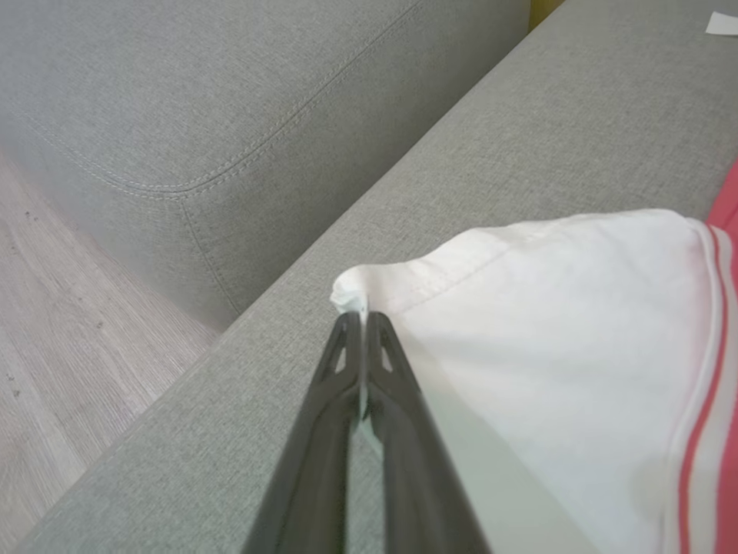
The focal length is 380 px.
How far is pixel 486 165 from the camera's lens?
213mm

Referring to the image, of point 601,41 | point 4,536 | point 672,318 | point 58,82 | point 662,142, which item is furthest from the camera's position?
point 4,536

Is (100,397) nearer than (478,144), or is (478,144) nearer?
(478,144)

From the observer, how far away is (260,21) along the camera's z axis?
1.018 feet

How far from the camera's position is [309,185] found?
1.018ft

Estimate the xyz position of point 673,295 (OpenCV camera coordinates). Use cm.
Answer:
(13.0, 0.8, 15.9)

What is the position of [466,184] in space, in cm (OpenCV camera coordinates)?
(5.3, -5.1, 20.9)

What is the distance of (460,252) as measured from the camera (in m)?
0.17

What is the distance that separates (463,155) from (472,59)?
25.0 centimetres

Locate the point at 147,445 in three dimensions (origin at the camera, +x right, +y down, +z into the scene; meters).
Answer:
(-0.105, 0.080, 0.171)

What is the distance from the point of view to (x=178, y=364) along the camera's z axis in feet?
1.79

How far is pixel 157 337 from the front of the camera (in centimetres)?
57.6

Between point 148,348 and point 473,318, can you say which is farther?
point 148,348

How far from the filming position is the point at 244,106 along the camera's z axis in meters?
0.28

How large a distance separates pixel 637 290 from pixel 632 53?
166 mm

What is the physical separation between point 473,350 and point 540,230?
0.07 meters

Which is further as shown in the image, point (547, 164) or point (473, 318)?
point (547, 164)

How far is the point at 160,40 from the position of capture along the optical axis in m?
0.31

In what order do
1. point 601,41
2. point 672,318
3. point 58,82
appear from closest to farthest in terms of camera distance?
point 672,318, point 601,41, point 58,82

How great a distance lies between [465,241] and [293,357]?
0.10 m

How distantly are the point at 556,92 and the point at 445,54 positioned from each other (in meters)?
0.19

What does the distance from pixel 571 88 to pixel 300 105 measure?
18.8 centimetres

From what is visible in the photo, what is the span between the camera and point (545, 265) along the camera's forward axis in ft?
0.55
